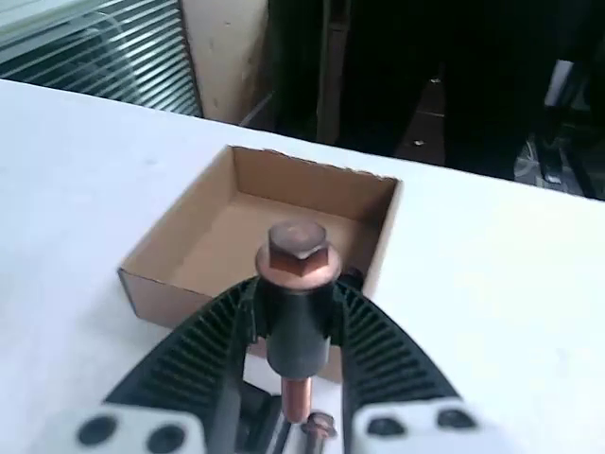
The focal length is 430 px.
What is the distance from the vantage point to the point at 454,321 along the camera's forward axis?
0.971 ft

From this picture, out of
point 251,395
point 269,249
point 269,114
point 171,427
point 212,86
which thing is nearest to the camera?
point 171,427

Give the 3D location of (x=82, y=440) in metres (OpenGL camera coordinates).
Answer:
(-0.038, -0.035, -0.070)

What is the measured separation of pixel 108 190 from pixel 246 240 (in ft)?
0.49

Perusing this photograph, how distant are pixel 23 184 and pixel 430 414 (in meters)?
0.44

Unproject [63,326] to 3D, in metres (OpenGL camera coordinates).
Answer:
(-0.165, -0.066, -0.286)

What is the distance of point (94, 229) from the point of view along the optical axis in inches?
14.07

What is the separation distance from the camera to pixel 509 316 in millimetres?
300

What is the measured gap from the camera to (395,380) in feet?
0.29

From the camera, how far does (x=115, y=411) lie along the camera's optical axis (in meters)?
0.08

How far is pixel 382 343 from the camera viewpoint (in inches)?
3.97

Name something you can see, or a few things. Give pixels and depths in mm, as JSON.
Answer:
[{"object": "copper bolt", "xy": [298, 253], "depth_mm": 109}, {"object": "cardboard box", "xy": [285, 213], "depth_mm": 375}]

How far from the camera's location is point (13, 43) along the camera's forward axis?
749 mm

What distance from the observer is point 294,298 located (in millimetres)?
115

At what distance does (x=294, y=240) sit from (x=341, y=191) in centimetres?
24.6

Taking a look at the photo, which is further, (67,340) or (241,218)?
(241,218)

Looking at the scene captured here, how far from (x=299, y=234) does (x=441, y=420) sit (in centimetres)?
5.6

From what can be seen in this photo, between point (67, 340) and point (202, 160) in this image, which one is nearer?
point (67, 340)
